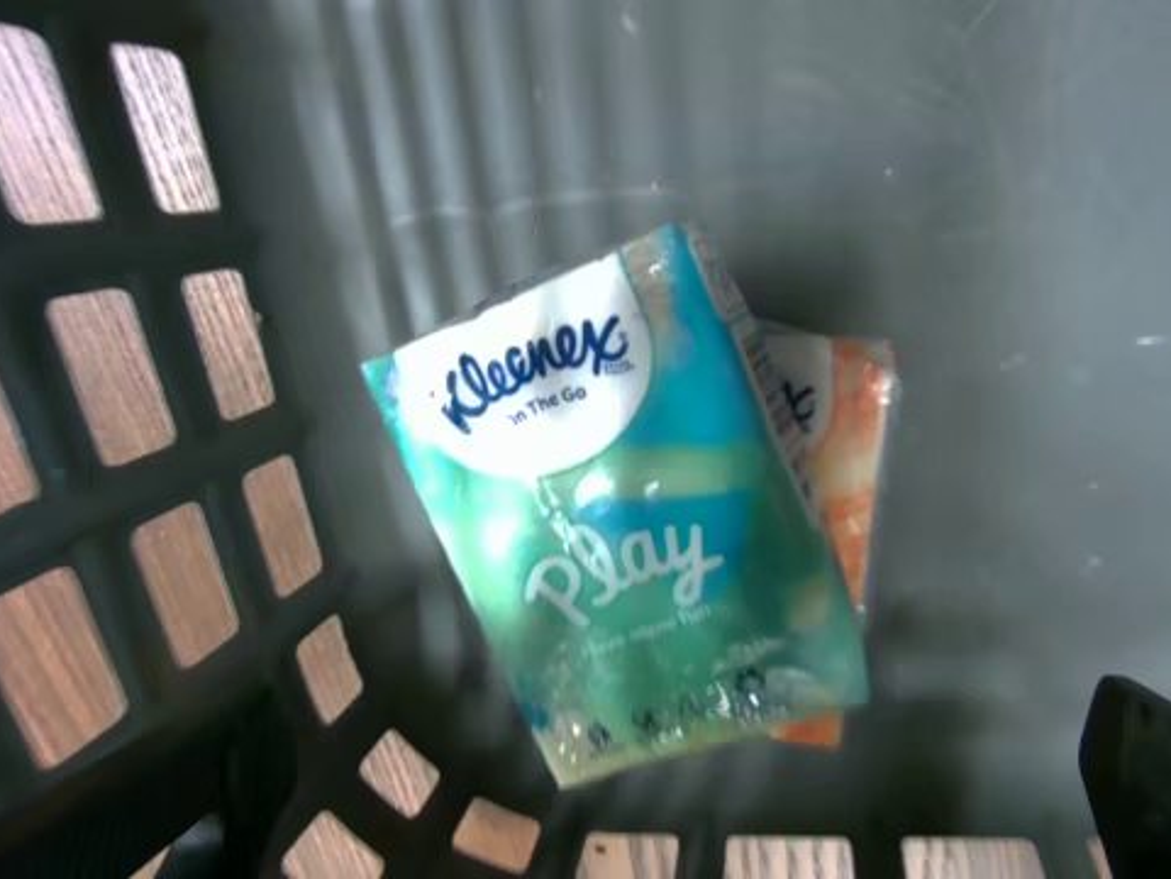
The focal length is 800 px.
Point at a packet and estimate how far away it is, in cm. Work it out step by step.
Location: (594, 426)
Opposite edges: (532, 287), (736, 736)
Size in pixels = sqrt((736 - 532)**2 + (736 - 287)**2) = 493 px
Actual size ~ 7.3 cm
Depth = focal length * actual size / size in pixels = 800 * 7.3 / 493 = 11.8 cm
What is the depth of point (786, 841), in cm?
16.6
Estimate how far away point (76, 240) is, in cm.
11.2
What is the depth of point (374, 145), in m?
0.15
